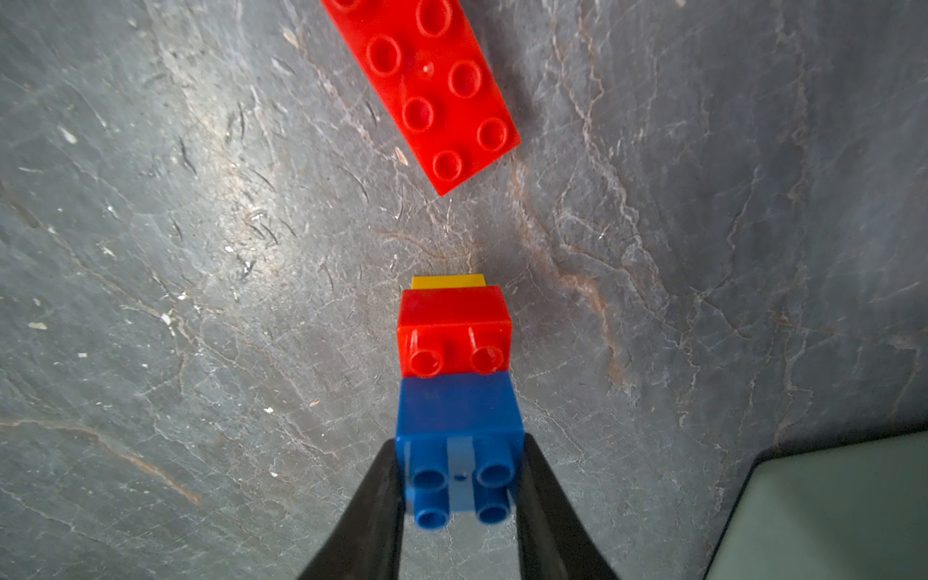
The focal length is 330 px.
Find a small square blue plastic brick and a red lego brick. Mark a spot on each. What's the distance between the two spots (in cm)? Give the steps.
Small square blue plastic brick: at (459, 421), depth ≈ 8.2 cm
Red lego brick: at (411, 41), depth ≈ 9.0 cm
Offset in the image plane ≈ 9.6 cm
Depth offset = 9.0 - 8.2 = 0.8 cm
Total distance = sqrt(offset in the image plane^2 + depth offset^2) = sqrt(9.6^2 + 0.8^2) = 9.6 cm
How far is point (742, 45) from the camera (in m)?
0.113
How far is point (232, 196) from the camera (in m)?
0.124
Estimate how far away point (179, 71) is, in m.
0.105
